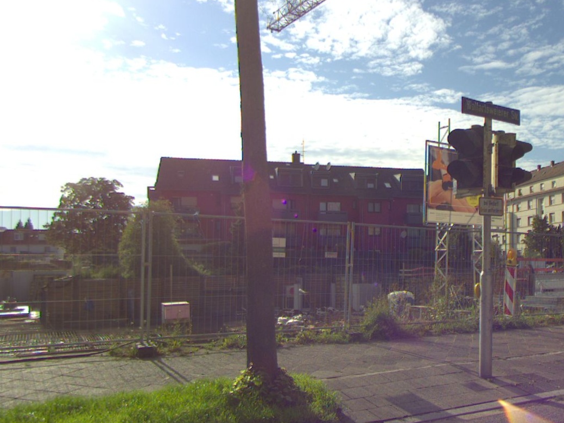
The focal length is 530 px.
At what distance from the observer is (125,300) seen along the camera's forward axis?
4120 cm

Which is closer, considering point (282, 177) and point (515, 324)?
point (515, 324)

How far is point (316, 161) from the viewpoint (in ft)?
226

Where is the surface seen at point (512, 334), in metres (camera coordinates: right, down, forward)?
(4.24, 2.15, 9.28)

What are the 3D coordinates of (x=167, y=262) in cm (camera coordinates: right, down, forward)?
(-907, 401, 4429)

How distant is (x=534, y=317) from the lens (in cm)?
1149

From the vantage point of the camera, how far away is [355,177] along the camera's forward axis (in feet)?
216

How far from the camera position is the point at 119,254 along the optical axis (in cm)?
4941

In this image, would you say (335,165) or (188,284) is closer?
(188,284)

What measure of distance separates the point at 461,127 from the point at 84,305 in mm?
38058

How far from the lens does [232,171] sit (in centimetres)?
6304

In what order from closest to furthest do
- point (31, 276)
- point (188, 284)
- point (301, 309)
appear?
point (301, 309)
point (188, 284)
point (31, 276)

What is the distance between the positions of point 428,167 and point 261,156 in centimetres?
908

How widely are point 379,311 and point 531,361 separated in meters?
3.06

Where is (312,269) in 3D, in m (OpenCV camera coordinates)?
(2.86, 5.04, 48.50)

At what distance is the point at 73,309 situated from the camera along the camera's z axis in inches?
1563

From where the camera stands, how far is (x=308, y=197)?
212ft

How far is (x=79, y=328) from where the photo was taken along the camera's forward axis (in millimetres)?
32787

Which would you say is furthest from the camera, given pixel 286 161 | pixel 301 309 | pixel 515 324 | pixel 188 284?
pixel 286 161

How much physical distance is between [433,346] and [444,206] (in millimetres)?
6364

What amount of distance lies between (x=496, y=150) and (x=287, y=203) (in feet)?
188

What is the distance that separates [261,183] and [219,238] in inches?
1804
